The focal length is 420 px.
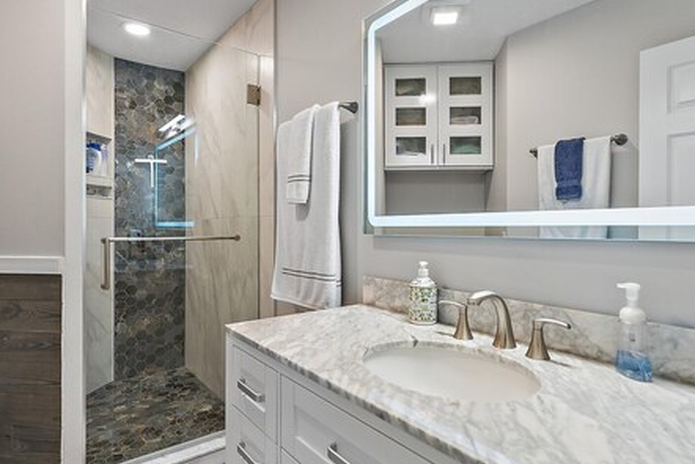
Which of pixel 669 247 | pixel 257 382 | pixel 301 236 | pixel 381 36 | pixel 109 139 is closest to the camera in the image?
pixel 669 247

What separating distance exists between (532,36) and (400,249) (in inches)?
29.2

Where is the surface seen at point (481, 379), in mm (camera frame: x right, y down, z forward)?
(322, 355, 1016)

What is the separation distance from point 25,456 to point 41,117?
135 centimetres

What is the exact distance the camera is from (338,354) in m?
0.97

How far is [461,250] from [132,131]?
1946 mm

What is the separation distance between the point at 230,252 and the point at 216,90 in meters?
0.97

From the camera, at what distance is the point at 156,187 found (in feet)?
7.66

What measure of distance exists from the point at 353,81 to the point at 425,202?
0.62 m

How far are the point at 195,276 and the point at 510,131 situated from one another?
76.0 inches

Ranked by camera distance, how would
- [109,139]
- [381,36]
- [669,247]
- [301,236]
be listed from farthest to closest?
[109,139] → [301,236] → [381,36] → [669,247]

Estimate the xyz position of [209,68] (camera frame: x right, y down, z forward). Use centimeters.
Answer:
(-83, -99, 258)

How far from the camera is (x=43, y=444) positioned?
5.51 ft

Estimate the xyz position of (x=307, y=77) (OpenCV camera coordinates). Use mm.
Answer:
(-184, -707, 1952)

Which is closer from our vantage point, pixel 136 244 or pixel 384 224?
pixel 384 224

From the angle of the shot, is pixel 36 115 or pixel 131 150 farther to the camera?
pixel 131 150

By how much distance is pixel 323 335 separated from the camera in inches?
44.5

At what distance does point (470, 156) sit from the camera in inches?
48.8

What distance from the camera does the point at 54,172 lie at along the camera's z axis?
1698mm

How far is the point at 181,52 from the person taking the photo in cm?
257

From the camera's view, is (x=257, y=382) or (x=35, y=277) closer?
(x=257, y=382)

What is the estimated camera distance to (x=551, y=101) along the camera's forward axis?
1044 millimetres

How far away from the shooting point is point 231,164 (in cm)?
245
